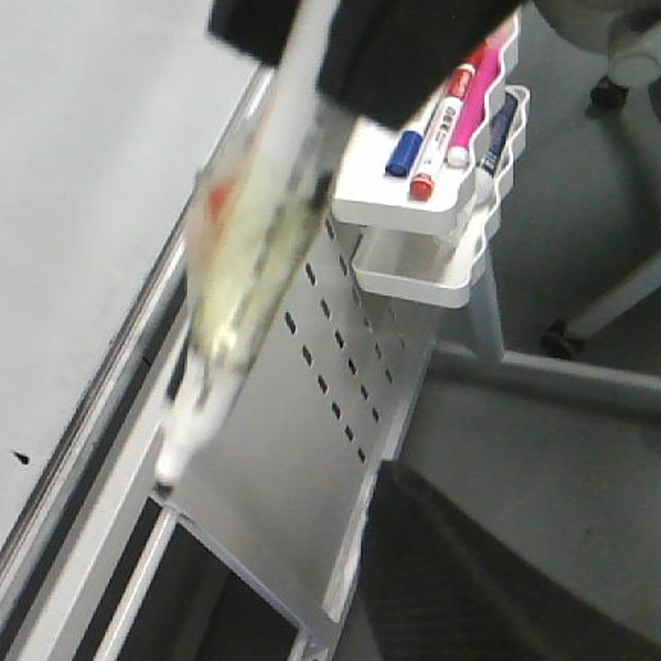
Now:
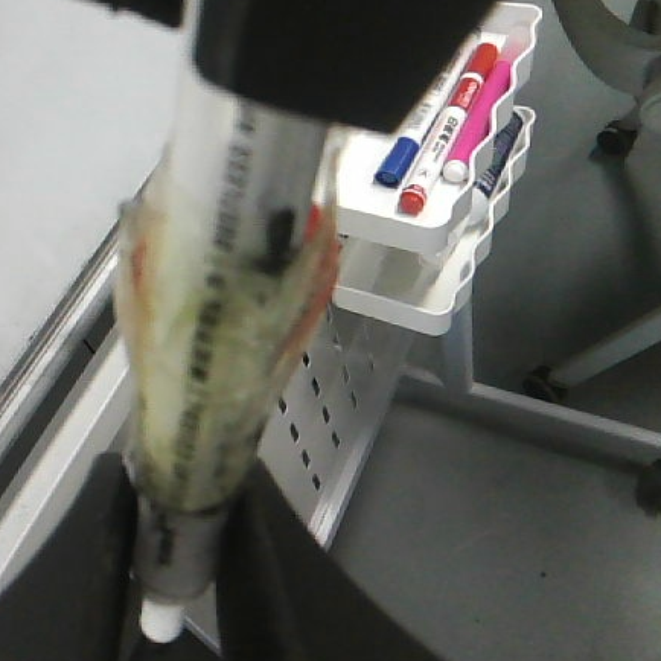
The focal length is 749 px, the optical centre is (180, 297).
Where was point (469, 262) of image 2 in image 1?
[481, 237]
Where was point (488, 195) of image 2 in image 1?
[492, 174]
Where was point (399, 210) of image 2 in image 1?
[411, 198]
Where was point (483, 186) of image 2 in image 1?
[486, 166]
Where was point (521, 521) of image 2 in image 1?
[563, 480]
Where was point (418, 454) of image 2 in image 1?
[456, 426]
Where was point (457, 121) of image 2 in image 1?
[455, 110]
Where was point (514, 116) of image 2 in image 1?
[508, 97]
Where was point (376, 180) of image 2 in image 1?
[387, 172]
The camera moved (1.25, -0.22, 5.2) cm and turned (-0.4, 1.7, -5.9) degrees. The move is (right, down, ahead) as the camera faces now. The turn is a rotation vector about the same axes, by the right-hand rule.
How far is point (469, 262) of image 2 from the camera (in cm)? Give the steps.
Same point in image 1: (481, 237)
Lens distortion: small
With the camera's turn undone = (481, 237) rotated by (0.4, -1.7, 5.9) degrees = (460, 262)
Shift in x = 460 - 469 = -9 px, too small to triangulate
Estimated depth ≈ 51.2 cm
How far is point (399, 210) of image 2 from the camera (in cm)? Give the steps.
Same point in image 1: (411, 198)
Lens distortion: small
With the camera's turn undone = (411, 198) rotated by (0.4, -1.7, 5.9) degrees = (396, 217)
Shift in y = 217 - 210 = 7 px, too small to triangulate
Estimated depth ≈ 44.0 cm
